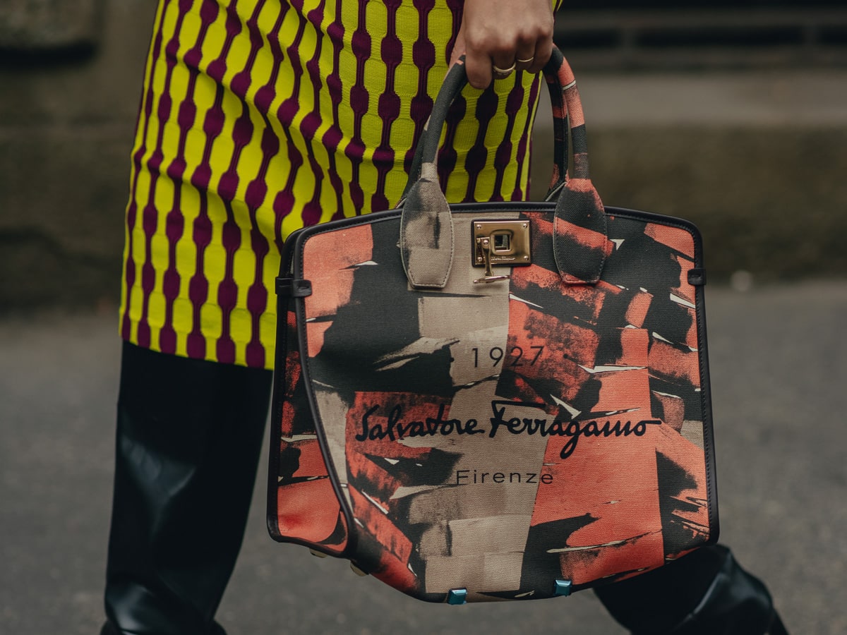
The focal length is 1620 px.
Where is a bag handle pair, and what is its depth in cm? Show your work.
Position in the image: (566, 189)
Opposite edges: (401, 221), (588, 168)
Apparent span = sqrt((588 - 401)^2 + (221 - 168)^2) = 194 px
Real span: about 15.6 cm
Distance = focal length * real span / apparent span = 1620 * 15.6 / 194 = 130.3 cm
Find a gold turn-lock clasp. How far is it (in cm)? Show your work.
Position in the image: (500, 246)
Opposite edges: (473, 280), (528, 220)
Apparent span = sqrt((528 - 473)^2 + (280 - 220)^2) = 81 px
Real span: about 6.5 cm
Distance = focal length * real span / apparent span = 1620 * 6.5 / 81 = 130.0 cm
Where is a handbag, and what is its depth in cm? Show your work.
Position in the image: (496, 384)
Opposite edges: (267, 519), (699, 265)
Apparent span = sqrt((699 - 267)^2 + (519 - 265)^2) = 501 px
Real span: about 40.5 cm
Distance = focal length * real span / apparent span = 1620 * 40.5 / 501 = 131.0 cm
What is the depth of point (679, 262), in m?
1.344
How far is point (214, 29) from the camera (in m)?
1.409
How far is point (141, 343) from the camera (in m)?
1.462
